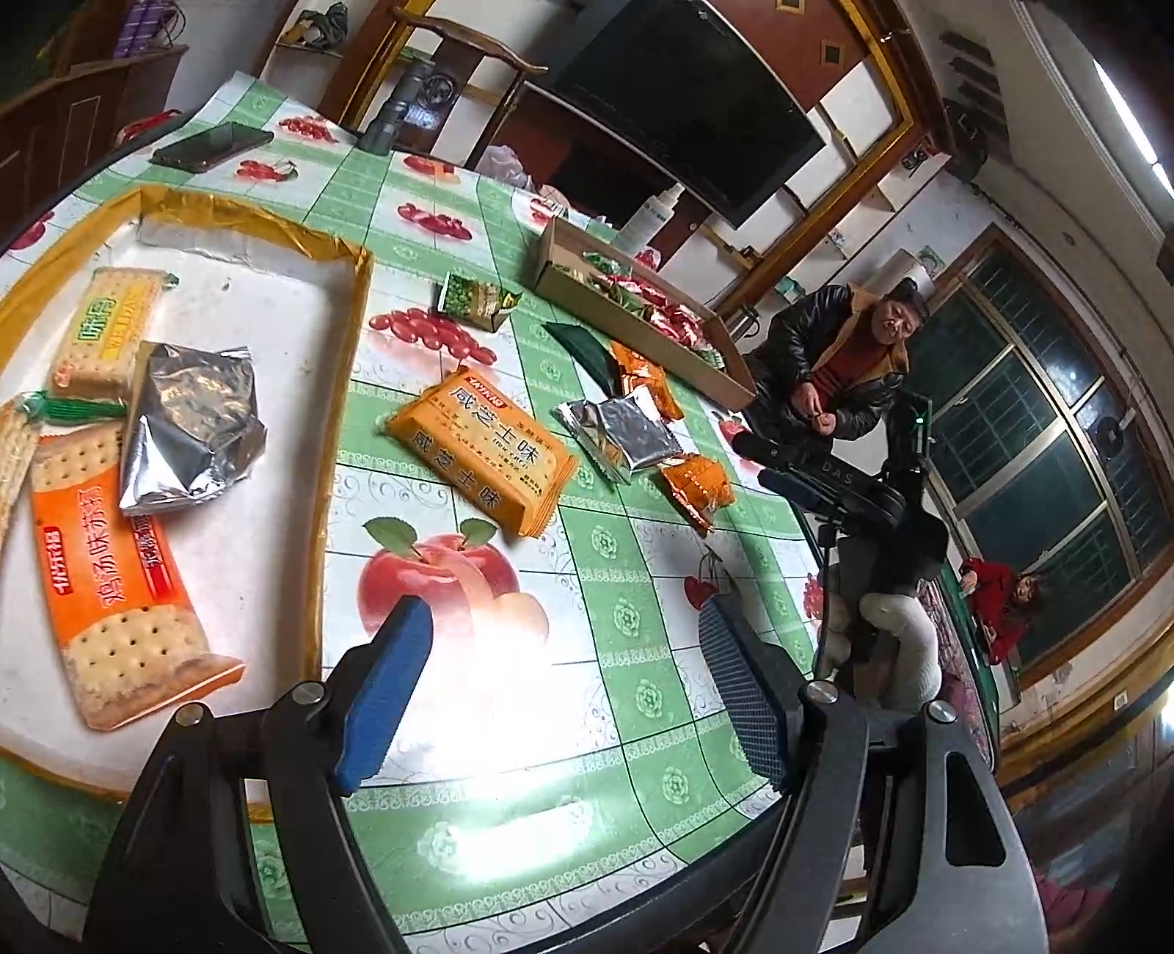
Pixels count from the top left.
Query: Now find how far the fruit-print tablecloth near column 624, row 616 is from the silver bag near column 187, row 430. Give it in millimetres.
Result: ~232mm
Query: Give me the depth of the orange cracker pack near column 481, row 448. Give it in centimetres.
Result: ~23.1cm
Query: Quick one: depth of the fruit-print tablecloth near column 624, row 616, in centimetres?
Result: ~24.6cm
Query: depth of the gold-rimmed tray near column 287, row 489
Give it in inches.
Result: ~6.6in
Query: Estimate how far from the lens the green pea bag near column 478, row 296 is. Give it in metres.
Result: ~0.320m
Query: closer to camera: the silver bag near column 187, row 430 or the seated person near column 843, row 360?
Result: the silver bag
